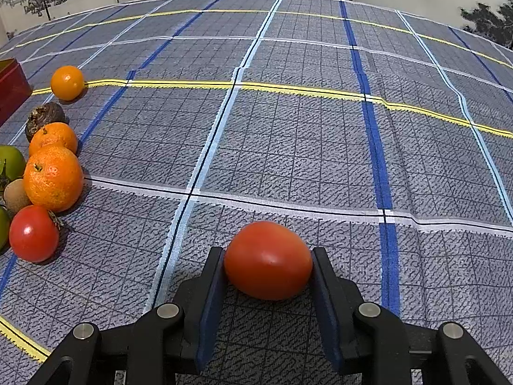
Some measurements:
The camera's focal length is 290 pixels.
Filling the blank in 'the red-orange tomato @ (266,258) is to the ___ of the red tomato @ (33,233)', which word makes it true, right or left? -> right
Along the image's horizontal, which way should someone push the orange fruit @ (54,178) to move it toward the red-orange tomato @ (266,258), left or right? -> right
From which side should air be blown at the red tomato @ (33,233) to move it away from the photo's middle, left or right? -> right
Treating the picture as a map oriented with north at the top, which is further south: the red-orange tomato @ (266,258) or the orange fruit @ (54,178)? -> the red-orange tomato
